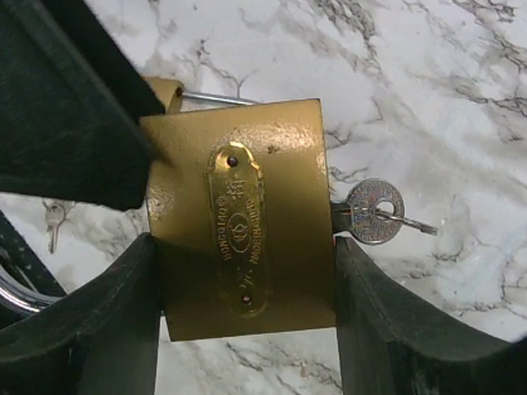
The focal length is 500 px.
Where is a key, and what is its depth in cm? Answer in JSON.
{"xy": [53, 211], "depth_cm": 40.5}
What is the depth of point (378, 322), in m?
0.086
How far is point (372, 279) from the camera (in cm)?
11.0
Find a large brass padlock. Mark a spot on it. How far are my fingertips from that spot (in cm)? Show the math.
Where the fingertips would meet: at (254, 248), depth ~ 14.9 cm
Large brass padlock: at (238, 193), depth ~ 13.5 cm
Ahead = object depth - fingertip depth = 13.5 - 14.9 = -1.4 cm
Right of the fingertips ~ -0.4 cm
Down from the fingertips ~ -1.7 cm
Distance = sqrt(ahead**2 + right**2 + down**2) = sqrt((-1.4)**2 + (-0.4)**2 + (-1.7)**2) = 2.2 cm
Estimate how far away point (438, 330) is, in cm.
7.8
